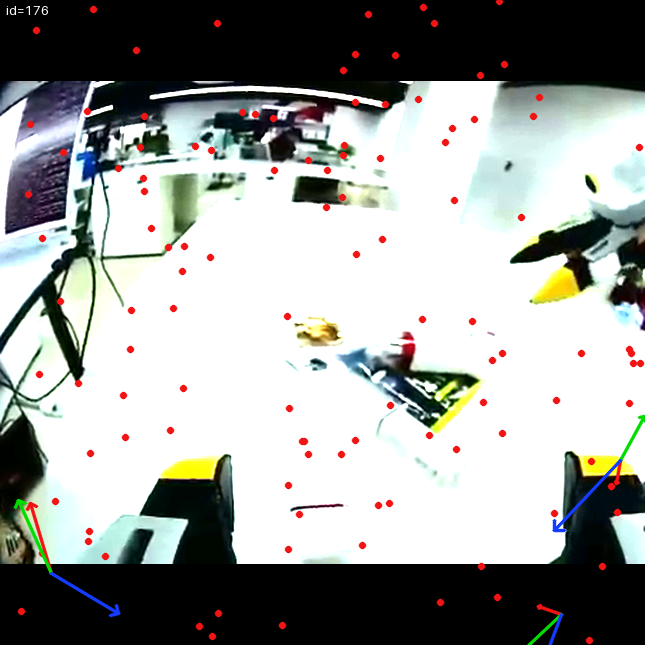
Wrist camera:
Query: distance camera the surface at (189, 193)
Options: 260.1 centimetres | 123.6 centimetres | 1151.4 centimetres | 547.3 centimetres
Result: 260.1 centimetres
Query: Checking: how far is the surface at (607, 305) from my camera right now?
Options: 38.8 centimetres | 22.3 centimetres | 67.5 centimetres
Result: 67.5 centimetres
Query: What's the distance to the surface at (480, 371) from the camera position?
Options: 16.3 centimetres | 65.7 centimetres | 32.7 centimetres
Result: 32.7 centimetres
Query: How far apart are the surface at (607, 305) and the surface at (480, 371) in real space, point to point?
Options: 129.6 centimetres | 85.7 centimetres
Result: 85.7 centimetres
